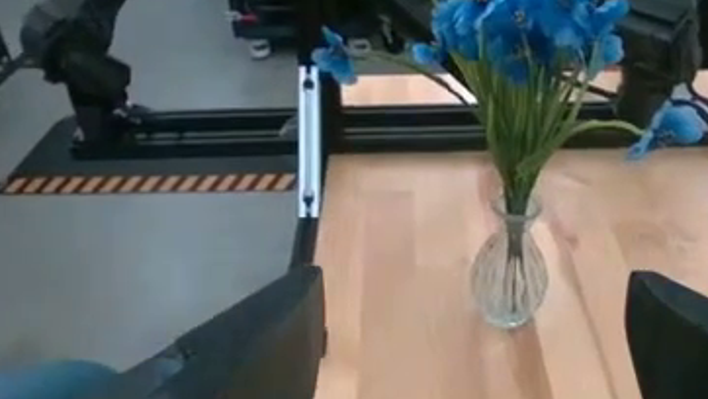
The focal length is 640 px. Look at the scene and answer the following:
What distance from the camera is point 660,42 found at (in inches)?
23.33

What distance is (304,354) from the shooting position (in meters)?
0.092

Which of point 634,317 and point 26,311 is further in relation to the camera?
point 26,311

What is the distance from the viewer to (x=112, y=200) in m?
2.072

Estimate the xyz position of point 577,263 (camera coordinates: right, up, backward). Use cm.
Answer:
(19.9, -5.6, -54.5)

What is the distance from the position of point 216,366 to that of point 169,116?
71.6 cm

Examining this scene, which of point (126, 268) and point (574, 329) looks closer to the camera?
point (574, 329)

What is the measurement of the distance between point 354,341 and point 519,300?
13.1 cm

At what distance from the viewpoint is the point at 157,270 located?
1.798 meters

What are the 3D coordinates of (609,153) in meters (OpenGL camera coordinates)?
(0.284, 0.051, -0.675)

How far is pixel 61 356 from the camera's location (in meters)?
1.584

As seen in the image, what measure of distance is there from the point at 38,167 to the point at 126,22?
120.2cm

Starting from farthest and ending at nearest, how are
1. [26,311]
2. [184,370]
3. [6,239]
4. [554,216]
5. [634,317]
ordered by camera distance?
[6,239] > [26,311] > [554,216] > [634,317] > [184,370]

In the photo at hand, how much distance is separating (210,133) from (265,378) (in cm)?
67.7

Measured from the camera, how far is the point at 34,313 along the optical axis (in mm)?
1704

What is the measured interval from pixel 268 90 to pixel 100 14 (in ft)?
6.298

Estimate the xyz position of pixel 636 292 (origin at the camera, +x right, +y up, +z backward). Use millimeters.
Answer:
(46, -15, -99)

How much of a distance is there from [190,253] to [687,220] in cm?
148.5

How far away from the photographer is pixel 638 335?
0.096 m

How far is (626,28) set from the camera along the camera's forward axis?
60.7cm

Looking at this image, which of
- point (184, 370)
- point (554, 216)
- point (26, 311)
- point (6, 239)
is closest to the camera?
point (184, 370)

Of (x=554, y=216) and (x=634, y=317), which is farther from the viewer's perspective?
(x=554, y=216)

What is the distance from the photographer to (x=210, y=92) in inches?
101.06
